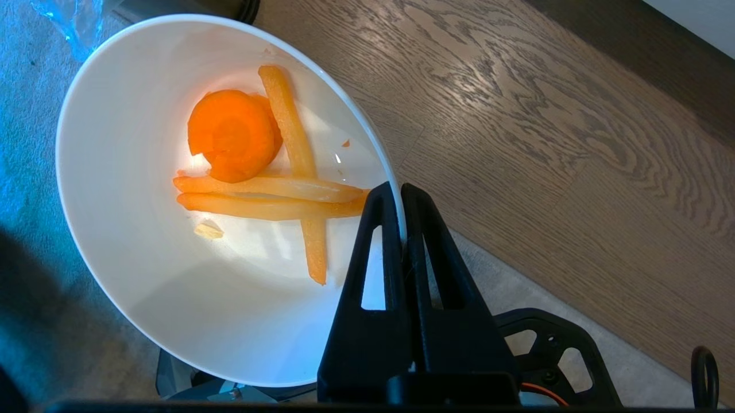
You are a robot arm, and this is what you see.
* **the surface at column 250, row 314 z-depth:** 15.5 cm
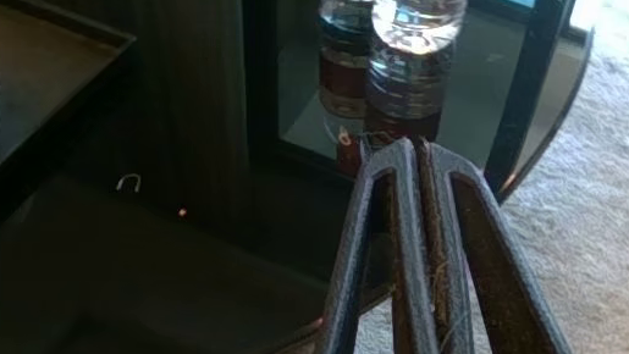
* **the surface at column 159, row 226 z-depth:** 45.3 cm
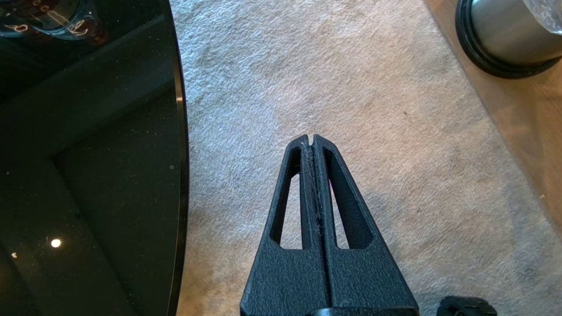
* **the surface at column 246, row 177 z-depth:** 65.1 cm
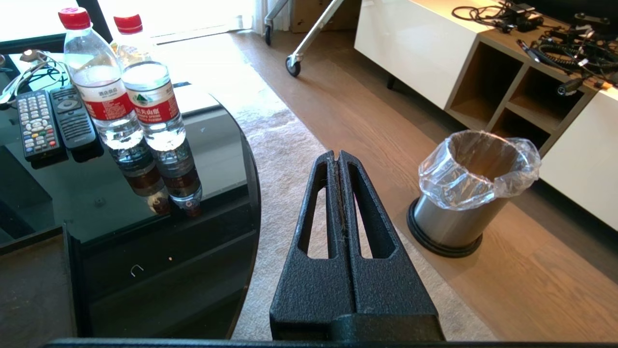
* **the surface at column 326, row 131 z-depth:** 130.8 cm
